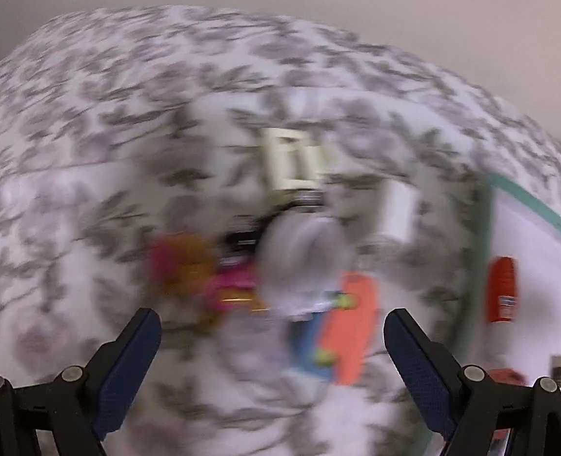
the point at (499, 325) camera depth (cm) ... 17.1
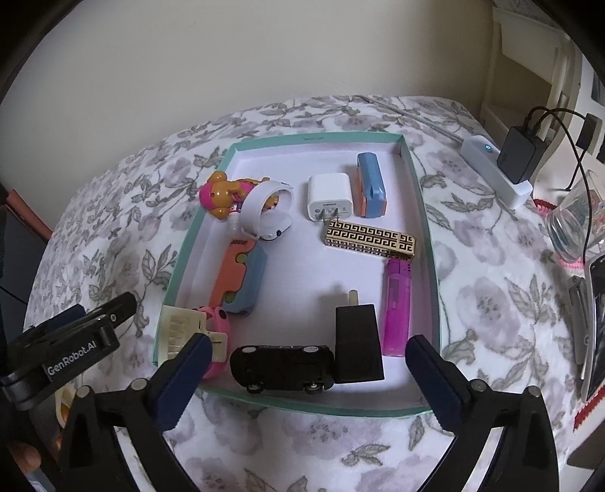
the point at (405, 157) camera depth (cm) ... 23.7
